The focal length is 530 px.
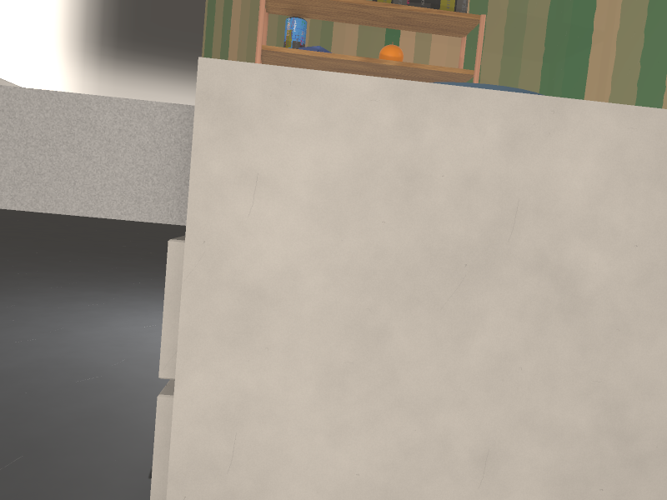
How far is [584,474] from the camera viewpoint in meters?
0.32

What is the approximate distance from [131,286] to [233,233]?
928mm

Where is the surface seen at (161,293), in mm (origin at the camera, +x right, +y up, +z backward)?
(-352, -90, -1088)

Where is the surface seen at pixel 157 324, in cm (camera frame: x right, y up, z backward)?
(-27.5, -11.7, -83.4)

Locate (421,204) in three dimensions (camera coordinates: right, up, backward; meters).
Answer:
(0.050, 0.026, -0.301)

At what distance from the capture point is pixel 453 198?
0.989 ft

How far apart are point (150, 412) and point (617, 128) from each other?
44.7 cm

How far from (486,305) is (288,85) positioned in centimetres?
16.7

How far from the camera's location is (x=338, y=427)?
0.31 m

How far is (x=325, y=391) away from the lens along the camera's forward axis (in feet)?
1.01

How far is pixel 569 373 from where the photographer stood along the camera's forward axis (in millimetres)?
314

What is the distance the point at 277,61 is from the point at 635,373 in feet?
4.95

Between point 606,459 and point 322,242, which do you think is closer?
point 322,242

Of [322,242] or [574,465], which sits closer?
[322,242]

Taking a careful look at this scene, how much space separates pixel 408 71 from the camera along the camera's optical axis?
5.260 feet

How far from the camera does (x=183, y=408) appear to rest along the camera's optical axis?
0.30 metres

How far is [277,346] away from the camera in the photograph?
0.30 meters

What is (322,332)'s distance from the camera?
0.30 meters

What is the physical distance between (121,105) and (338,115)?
0.400 feet

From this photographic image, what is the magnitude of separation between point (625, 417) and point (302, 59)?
4.784 feet
